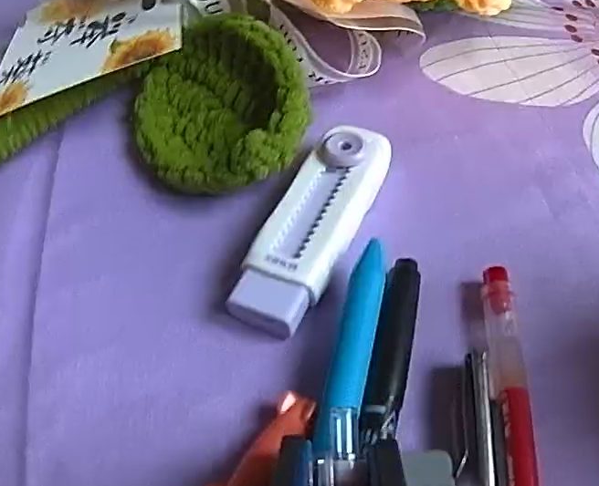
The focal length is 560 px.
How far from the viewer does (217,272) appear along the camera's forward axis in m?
0.175

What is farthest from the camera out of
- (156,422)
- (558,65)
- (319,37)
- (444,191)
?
(558,65)

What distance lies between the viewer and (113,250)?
0.184m

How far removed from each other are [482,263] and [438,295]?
20 millimetres

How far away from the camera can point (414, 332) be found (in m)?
0.151

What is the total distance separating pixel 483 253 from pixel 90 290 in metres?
0.128

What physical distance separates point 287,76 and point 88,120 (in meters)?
0.100

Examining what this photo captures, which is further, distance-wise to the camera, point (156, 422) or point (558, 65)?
point (558, 65)

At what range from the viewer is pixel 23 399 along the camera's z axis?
153 mm

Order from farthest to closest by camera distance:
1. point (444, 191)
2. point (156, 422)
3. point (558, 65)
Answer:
point (558, 65) > point (444, 191) > point (156, 422)

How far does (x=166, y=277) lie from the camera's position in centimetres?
17.5

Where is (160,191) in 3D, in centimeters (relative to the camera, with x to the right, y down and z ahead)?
(-5.0, -1.9, 19.8)

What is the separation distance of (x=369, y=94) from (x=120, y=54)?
0.100 metres

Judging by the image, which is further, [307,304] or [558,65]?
[558,65]

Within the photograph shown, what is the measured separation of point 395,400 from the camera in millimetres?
135

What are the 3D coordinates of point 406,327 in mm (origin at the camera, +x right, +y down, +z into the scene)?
(29, 23, 148)

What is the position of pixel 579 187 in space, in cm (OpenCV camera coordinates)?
(10.1, -2.3, 18.7)

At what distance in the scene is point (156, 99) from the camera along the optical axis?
215mm

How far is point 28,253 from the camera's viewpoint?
0.616ft

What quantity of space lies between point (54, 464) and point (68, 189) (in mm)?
107

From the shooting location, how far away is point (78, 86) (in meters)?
0.208

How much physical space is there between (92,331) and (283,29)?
0.440ft

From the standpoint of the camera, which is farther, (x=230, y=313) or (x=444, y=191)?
(x=444, y=191)
